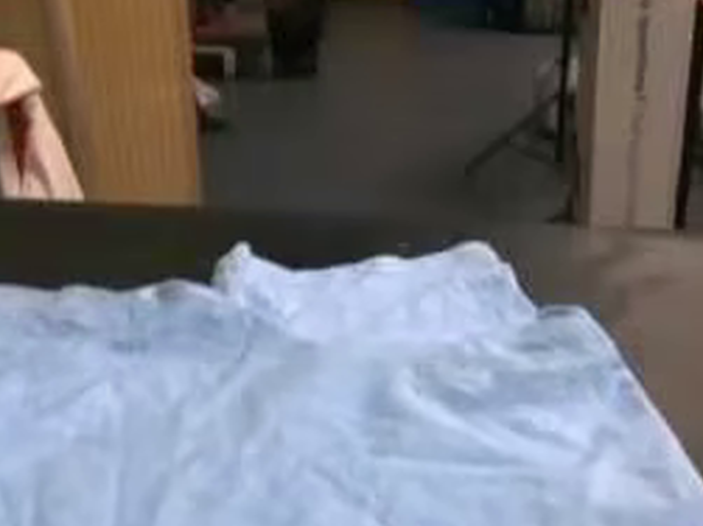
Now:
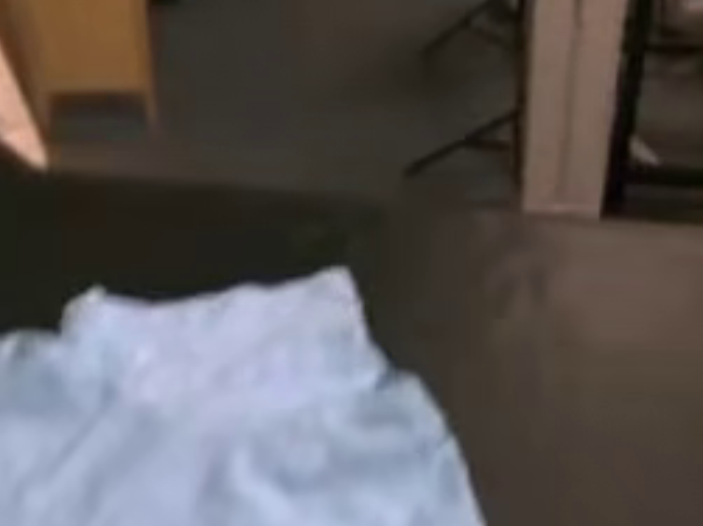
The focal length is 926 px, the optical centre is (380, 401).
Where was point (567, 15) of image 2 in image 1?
[634, 84]
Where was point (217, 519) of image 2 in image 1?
[385, 431]
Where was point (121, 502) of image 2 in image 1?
[284, 418]
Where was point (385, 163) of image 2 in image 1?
hidden
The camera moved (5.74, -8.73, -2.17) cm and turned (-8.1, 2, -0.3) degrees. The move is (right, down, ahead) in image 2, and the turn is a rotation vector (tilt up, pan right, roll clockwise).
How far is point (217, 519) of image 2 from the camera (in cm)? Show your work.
In image 1: (385, 431)
Lens distortion: small
Corrected for the turn = (385, 431) rotated by (8.1, -2, 0.3) degrees = (353, 300)
Shift in y = 300 - 519 = -219 px
Pixels from centre = 300 - 401 = -101 px
Depth = (focal length * move down - pixels from centre * move ahead) / shift = (926 * (-8.73) - (-101) * (-2.17)) / (-219) = (-8083.98 - 219.17) / (-219) = -8303.15 / (-219) = 37.9 cm
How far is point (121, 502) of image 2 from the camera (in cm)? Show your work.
In image 1: (284, 418)
Lens distortion: small
Corrected for the turn = (284, 418) rotated by (8.1, -2, 0.3) degrees = (251, 286)
Shift in y = 286 - 502 = -216 px
Pixels from centre = 286 - 401 = -115 px
Depth = (focal length * move down - pixels from centre * move ahead) / shift = (926 * (-8.73) - (-115) * (-2.17)) / (-216) = (-8083.98 - 249.55) / (-216) = -8333.53 / (-216) = 38.6 cm
